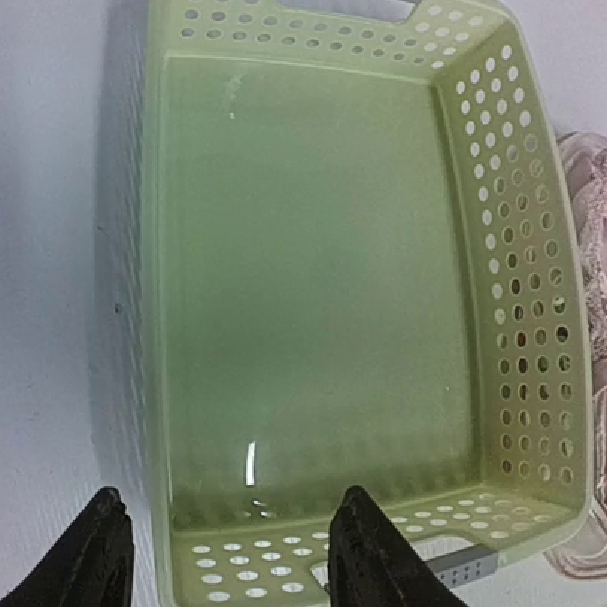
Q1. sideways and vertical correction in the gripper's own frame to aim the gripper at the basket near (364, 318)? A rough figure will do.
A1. 0.07 m right / 0.06 m down

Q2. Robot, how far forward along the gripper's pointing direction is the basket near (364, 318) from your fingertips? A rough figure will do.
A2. ~0.17 m

